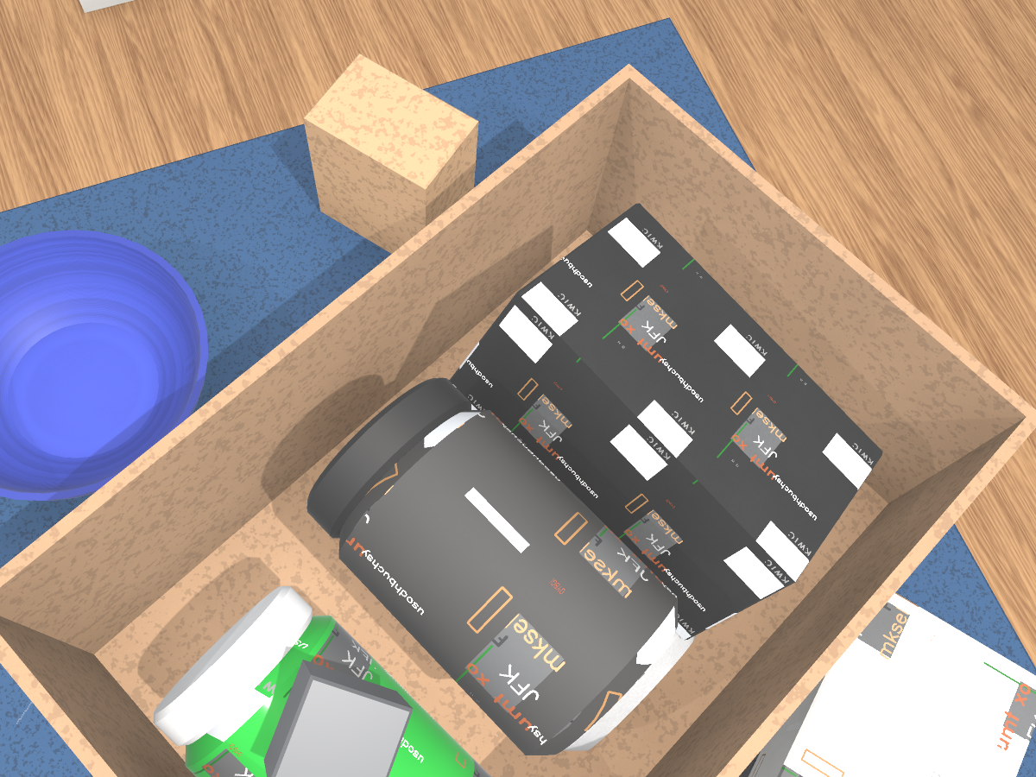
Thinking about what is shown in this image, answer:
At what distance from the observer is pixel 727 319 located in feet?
1.213

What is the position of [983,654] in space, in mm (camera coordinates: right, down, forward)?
(173, 99, 386)

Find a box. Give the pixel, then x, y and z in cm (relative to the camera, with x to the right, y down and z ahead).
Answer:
[388,154], at (-5.4, -9.7, 43.0)

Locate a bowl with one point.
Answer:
(91, 360)

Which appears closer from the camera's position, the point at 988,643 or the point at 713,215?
the point at 713,215

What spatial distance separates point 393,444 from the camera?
314mm

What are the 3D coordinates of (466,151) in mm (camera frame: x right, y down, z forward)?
(-22, -102, 448)

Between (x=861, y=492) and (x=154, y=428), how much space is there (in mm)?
315

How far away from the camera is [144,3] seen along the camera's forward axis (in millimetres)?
1528

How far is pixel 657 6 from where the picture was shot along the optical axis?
1602mm

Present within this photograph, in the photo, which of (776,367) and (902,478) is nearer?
(776,367)

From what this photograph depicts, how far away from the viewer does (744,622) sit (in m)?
0.446

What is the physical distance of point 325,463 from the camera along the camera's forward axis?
0.457 metres

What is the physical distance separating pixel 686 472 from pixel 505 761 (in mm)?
163

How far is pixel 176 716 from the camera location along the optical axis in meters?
0.335

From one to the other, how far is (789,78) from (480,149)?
46.66 inches

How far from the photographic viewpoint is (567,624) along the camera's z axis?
0.301 meters

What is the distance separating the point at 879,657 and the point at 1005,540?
1075 mm

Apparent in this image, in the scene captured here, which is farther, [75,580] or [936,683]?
[936,683]
